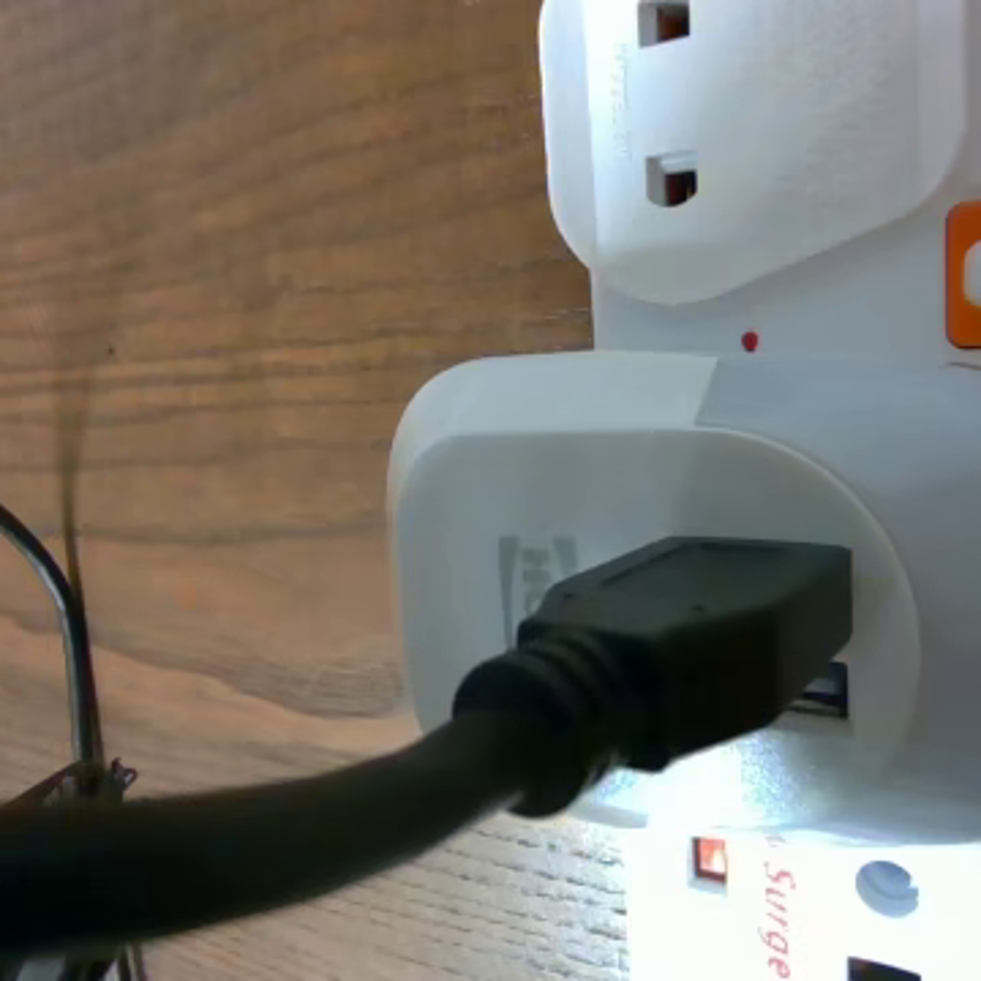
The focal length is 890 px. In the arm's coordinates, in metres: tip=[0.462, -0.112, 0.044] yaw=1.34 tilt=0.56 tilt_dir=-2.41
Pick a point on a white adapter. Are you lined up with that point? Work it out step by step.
White adapter: pixel (589, 453)
Going straight down, the gripper lands at: (692, 668)
Error right in the picture ≈ 0.008 m (measured in the arm's xy plane; from this camera angle, the point appears left of the landing spot)
Error up in the picture ≈ 0.039 m
Picture right, in the arm's axes = (cos(yaw), sin(yaw)) = (cos(1.34), sin(1.34)) = (0.229, 0.973)
Picture up, in the arm's axes = (-sin(yaw), cos(yaw)) = (-0.973, 0.229)
Move = error right × picture right + error up × picture up = 0.008 × (0.229, 0.973) + 0.039 × (-0.973, 0.229) = (-0.036, 0.017) m
Target = tip + move = (0.462, -0.112) + (-0.036, 0.017) = (0.426, -0.095) m
Length of the move = √((-0.036)² + 0.017²) = 0.040 m
Lined up (within 0.02 m)? 0.040 ≥ 0.02, so no
